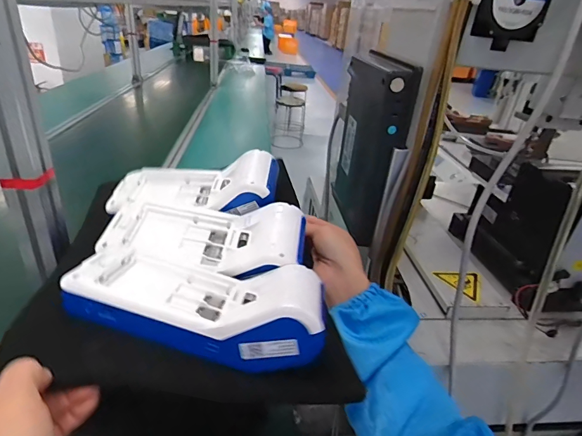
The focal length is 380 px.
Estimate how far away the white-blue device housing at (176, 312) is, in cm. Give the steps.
Endpoints: (62, 300), (324, 323)
Physical size ≈ 20.5 cm
Size in the image = √((324 - 62)² + (323 - 300)²) = 263 px
Distance = focal length × physical size / size in the image = 380 × 20.5 / 263 = 29.6 cm
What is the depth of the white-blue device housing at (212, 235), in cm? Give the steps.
Endpoints: (96, 242), (304, 242)
Physical size ≈ 20.4 cm
Size in the image = 304 - 96 = 208 px
Distance = focal length × physical size / size in the image = 380 × 20.4 / 208 = 37.3 cm
